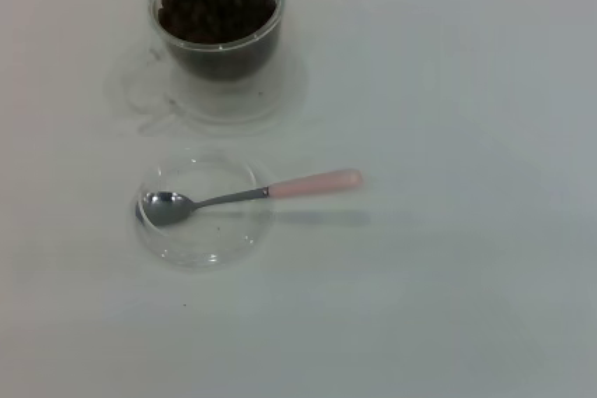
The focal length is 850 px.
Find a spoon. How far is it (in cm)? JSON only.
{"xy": [167, 208], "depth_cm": 54.1}
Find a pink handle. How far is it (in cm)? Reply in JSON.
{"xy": [347, 179], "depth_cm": 52.8}
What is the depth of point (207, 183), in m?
0.55
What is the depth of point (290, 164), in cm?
56.0
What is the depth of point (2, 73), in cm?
59.5
